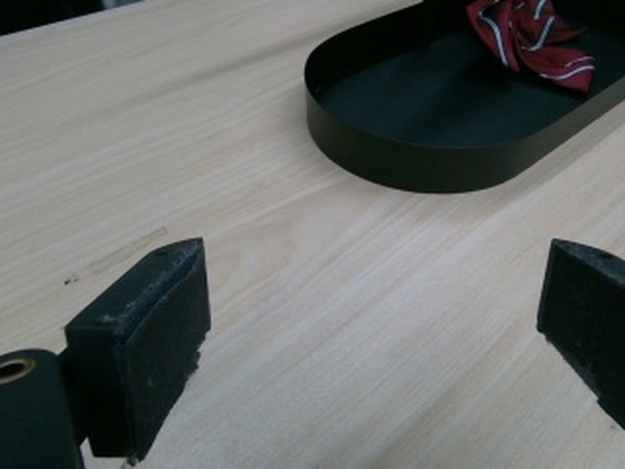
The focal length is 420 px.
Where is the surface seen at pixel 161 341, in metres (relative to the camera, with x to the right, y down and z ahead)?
(-0.027, 0.019, 0.076)

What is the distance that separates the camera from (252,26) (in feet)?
1.252

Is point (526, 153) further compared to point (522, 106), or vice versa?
point (522, 106)

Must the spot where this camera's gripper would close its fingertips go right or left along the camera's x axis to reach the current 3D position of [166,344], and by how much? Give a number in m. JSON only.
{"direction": "left", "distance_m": 0.043}

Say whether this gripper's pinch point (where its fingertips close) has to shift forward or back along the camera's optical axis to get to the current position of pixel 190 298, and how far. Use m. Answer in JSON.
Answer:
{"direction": "back", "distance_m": 0.023}

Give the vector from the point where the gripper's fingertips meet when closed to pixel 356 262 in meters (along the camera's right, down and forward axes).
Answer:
(0.004, 0.007, 0.086)

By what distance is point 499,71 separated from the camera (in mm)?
309

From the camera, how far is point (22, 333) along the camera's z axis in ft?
0.593

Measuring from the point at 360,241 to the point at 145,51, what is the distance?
0.265 metres

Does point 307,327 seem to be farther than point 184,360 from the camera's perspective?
Yes

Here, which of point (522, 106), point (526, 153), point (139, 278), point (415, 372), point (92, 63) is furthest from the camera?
point (92, 63)

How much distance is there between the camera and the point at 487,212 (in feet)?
0.709

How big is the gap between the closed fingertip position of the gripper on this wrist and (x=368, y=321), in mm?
72

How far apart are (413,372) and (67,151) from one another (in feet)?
0.782

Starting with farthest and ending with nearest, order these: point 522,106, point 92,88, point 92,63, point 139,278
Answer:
point 92,63 → point 92,88 → point 522,106 → point 139,278

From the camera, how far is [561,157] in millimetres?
244

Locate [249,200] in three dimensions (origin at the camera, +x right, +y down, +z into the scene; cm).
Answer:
(-3.4, -1.8, 22.9)

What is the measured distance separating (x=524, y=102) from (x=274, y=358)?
241 mm

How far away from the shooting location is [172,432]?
0.493 ft

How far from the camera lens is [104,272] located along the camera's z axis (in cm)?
20.0

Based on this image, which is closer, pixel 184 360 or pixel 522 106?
pixel 184 360

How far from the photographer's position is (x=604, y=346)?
0.072m

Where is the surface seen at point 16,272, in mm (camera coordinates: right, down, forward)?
(-137, 18, 203)

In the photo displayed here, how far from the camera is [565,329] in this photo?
0.082m

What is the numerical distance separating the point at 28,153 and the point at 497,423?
0.952 feet

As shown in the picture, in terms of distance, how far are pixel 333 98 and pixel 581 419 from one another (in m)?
0.229
